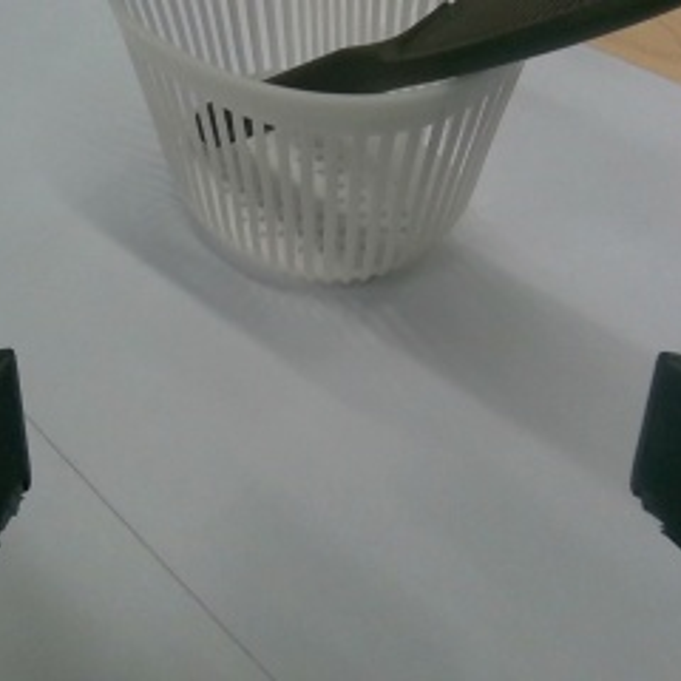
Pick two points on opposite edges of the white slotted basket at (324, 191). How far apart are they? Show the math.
Physical size ≈ 11.1 cm
Opposite edges: (160, 140), (489, 140)
Apparent size = 489 - 160 = 329 px
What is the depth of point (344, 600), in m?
0.18
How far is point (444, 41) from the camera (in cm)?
16.0
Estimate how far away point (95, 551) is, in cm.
19.7
